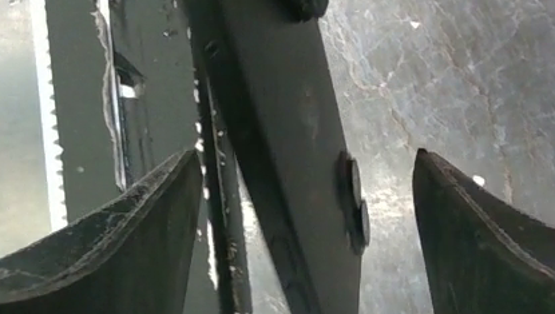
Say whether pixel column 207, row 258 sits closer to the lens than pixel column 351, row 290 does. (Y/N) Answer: N
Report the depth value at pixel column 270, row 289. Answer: 0.382 m
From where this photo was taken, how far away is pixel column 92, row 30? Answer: 0.406 m
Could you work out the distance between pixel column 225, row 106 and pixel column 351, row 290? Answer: 0.084 m
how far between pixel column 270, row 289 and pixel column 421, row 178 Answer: 0.263 m
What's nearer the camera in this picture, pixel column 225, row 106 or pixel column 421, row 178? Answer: pixel column 225, row 106
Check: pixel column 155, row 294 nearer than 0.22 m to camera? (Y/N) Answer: Y
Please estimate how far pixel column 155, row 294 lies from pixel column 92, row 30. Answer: 0.338 m
